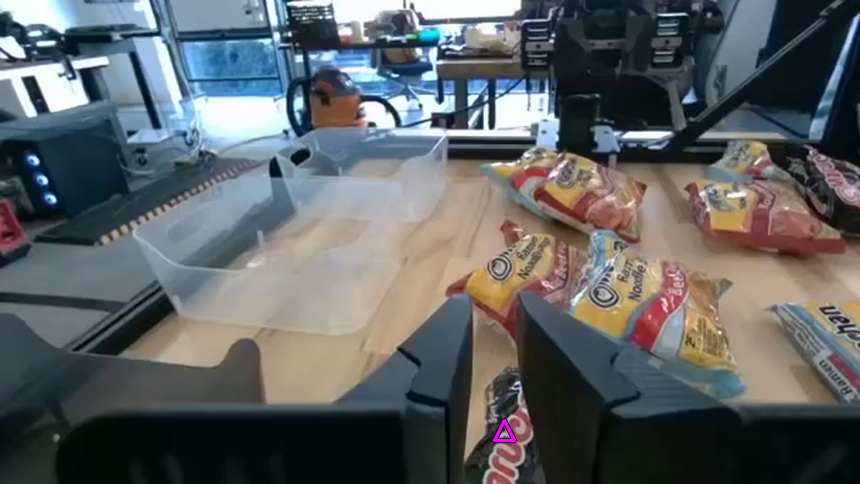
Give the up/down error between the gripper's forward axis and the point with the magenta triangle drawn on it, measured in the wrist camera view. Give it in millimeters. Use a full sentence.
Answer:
The gripper's vertical error to the point with the magenta triangle drawn on it, expressed in its own frame, is 104 millimetres down.
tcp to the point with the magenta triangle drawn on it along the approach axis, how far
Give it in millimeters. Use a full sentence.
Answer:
Counting only the direction the gripper points, the point with the magenta triangle drawn on it is ahead of the jaw tips by 73 millimetres.
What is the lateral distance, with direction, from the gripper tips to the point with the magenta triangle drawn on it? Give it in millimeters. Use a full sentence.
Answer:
The left/right displacement of the point with the magenta triangle drawn on it relative to the tool tip is 16 millimetres to the right.
